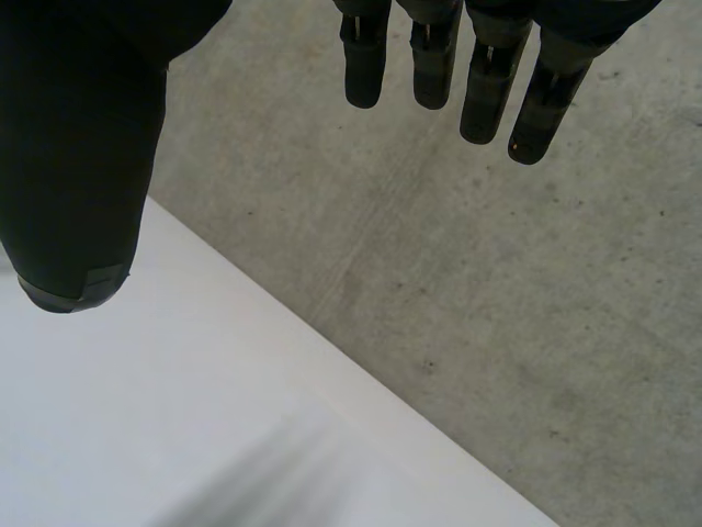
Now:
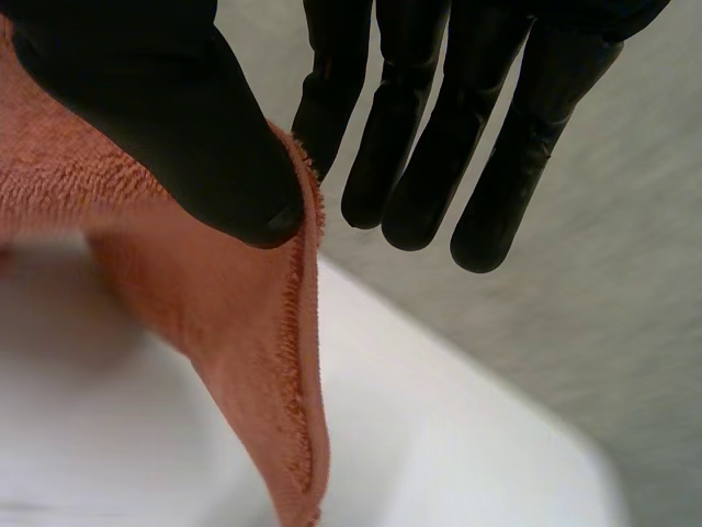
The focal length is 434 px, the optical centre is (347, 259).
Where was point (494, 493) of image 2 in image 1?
out of view
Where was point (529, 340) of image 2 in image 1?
[596, 482]
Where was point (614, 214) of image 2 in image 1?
[678, 367]
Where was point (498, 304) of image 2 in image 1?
[564, 443]
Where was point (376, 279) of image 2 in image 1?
[441, 408]
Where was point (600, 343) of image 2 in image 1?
[670, 491]
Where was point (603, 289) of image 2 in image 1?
[671, 437]
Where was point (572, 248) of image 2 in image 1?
[637, 395]
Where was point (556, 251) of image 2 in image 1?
[622, 397]
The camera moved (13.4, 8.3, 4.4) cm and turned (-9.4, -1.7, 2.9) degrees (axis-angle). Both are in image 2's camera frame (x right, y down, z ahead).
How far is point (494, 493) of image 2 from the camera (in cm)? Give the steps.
Match in image 1: out of view, so can't triangulate
Depth ≈ 42.0 cm
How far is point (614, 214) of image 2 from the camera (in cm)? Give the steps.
Match in image 1: (678, 367)
Lens distortion: small
With the camera's turn undone = (678, 367) rotated by (9.4, 1.7, -2.9) degrees = (694, 278)
Shift in x = 694 − 614 = 80 px
Pixels from centre = 694 − 347 = 347 px
Depth = (focal length × move right − pixels from centre × move ahead) / shift = (434 × 13.4 − 347 × 4.4) / 80 = (5815.6 − 1526.8) / 80 = 4288.8 / 80 = 53.6 cm
